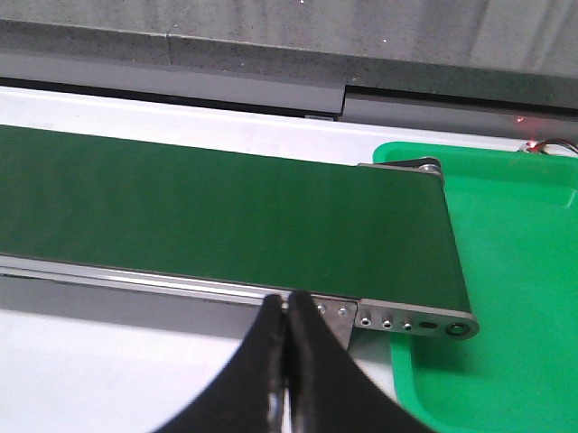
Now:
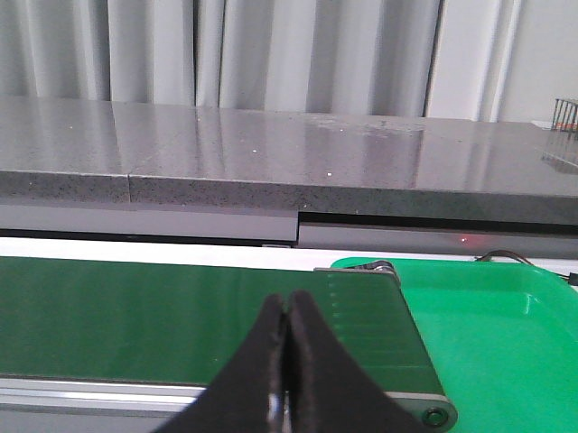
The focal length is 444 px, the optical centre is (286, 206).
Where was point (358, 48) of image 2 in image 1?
out of view
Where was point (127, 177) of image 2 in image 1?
[166, 36]
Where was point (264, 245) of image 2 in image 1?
[306, 116]
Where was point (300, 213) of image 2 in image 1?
[347, 86]
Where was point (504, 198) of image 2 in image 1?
[577, 83]
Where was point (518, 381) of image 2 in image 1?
[541, 282]
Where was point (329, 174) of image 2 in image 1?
[384, 41]
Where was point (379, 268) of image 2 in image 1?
[425, 166]
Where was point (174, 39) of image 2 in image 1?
out of view
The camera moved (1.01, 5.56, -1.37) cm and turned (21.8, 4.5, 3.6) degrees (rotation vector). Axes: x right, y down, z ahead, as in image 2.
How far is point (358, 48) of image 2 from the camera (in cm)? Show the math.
Same point in image 1: out of view, so can't triangulate
Depth by eye ≈ 110.5 cm
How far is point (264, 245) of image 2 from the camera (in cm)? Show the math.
Same point in image 1: (306, 116)
Lens distortion: small
With the camera's turn undone = (306, 116) rotated by (-21.8, -4.5, -3.6) degrees = (270, 287)
Shift in y = 287 - 245 = 42 px
Pixels from centre = 287 - 206 = 81 px
Depth = (focal length · move down - pixels from centre · move ahead) / shift = (444 · 5.56 - 81 · (-1.37)) / 42 = (2468.64 - (-110.97)) / 42 = 2579.61 / 42 = 61.4 cm
